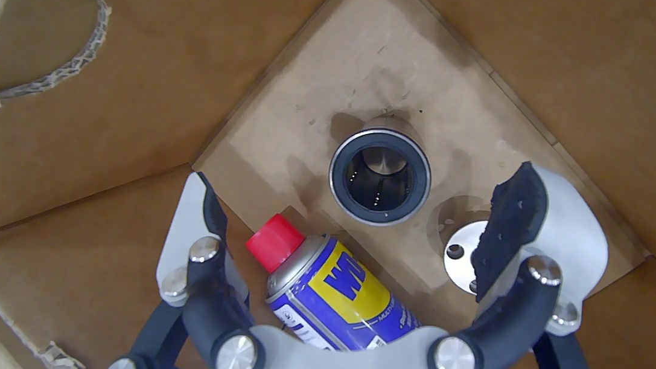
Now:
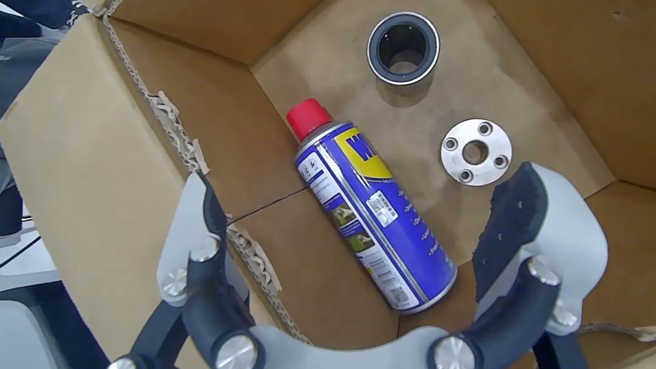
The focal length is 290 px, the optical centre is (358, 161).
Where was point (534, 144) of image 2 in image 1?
hidden
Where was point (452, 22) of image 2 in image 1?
[438, 86]
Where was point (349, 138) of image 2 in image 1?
[328, 275]
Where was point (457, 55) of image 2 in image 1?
[448, 129]
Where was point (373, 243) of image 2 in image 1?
out of view
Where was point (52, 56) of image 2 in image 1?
out of view
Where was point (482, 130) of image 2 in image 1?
hidden
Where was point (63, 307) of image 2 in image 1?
out of view
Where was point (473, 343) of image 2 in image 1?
on the gripper
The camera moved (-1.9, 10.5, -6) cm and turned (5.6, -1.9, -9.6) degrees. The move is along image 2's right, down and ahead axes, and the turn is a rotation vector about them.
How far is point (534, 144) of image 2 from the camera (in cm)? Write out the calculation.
Match in image 1: hidden, so can't triangulate
Depth by eye ≈ 25.0 cm
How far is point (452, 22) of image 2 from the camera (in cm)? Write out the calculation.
Match in image 1: (438, 86)
Lens distortion: small
Corrected for the turn = (438, 86) rotated by (-5.6, 1.9, 9.6) degrees = (456, 130)
Disparity in y = 130 - 22 = 108 px
Pixels from centre = 130 - 161 = -31 px
Depth = (focal length × move down - pixels from centre × move ahead) / disparity = (290 × 10.5 - (-31) × (-6)) / 108 = (3045 - 186) / 108 = 2859 / 108 = 26.5 cm
